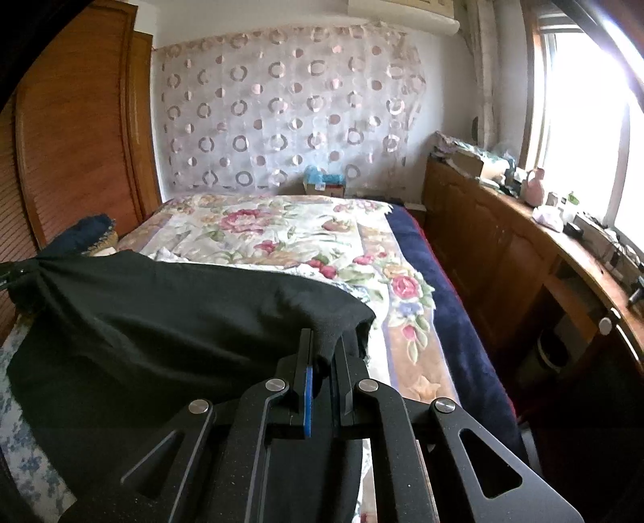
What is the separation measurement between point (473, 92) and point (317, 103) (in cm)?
137.7

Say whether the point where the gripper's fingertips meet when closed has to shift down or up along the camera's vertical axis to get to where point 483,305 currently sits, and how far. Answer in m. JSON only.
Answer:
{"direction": "down", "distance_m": 0.125}

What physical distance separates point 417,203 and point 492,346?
1442mm

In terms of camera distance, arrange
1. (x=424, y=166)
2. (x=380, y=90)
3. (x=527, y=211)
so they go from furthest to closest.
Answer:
(x=424, y=166), (x=380, y=90), (x=527, y=211)

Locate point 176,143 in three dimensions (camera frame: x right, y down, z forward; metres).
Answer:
(-1.277, -1.176, 1.728)

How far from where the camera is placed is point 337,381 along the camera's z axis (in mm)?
79

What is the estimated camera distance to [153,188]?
179.3cm

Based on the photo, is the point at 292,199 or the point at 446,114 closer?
the point at 292,199

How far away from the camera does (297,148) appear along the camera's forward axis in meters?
1.85

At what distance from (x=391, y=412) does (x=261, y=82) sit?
2.16 m

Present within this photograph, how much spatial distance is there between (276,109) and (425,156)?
50.82 inches

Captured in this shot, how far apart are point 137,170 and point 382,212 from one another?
1403mm

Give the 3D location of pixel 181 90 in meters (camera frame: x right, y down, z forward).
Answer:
(-1.178, -1.573, 1.437)

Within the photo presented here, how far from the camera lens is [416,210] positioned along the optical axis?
1.93 m

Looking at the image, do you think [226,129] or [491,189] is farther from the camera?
[226,129]

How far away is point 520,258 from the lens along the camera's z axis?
87.2 centimetres

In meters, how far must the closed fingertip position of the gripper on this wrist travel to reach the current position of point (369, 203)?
1.28

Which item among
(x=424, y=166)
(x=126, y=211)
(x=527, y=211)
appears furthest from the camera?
(x=424, y=166)

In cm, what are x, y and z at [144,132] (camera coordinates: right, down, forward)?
(-148.8, -120.9, 145.6)

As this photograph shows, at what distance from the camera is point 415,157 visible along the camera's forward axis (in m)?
1.83

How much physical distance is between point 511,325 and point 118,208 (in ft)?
6.72

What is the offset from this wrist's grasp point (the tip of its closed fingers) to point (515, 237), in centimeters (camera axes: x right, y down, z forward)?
(92.1, -21.6, 77.1)

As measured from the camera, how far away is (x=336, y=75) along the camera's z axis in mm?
1465

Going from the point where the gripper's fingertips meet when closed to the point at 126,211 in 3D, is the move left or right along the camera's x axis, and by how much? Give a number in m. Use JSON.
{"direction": "left", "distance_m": 1.062}

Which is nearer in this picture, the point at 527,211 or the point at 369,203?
the point at 527,211

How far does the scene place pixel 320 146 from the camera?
1841 mm

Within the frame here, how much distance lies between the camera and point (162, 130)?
1633mm
